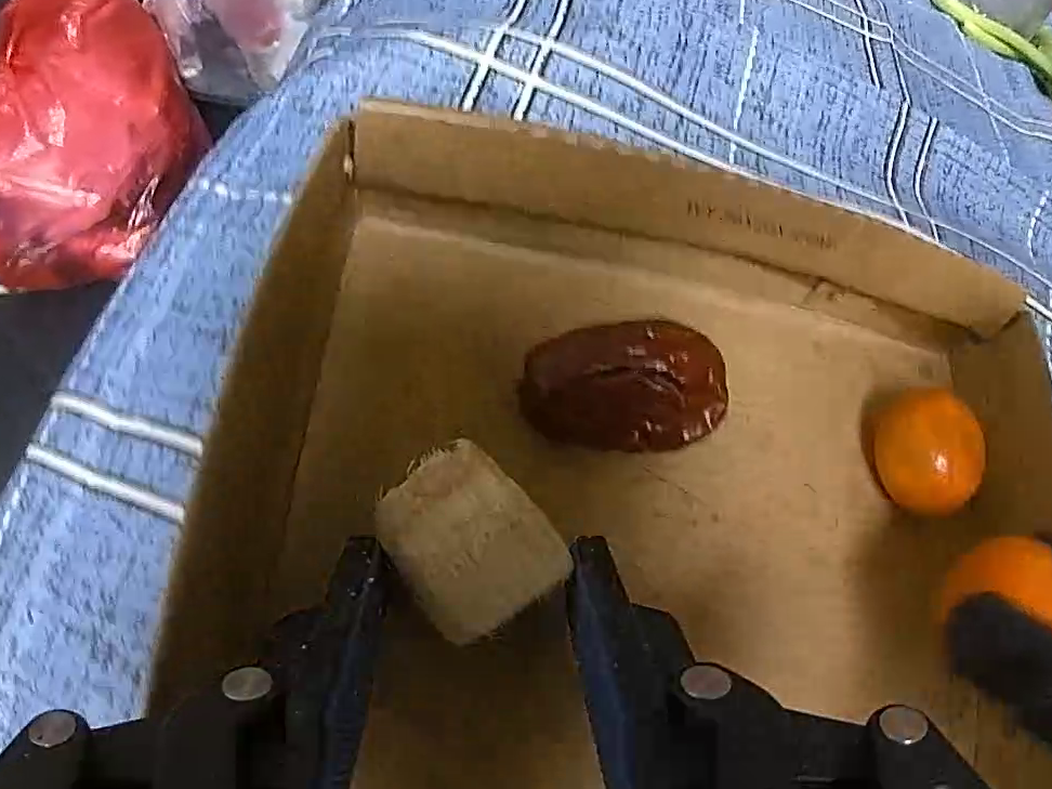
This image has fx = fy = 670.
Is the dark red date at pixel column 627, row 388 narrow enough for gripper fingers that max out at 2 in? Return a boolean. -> True
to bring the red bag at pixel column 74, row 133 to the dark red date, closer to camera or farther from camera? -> Closer.
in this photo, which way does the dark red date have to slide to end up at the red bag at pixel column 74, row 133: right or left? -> Left.
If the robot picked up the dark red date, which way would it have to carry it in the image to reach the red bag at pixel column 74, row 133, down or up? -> Up.
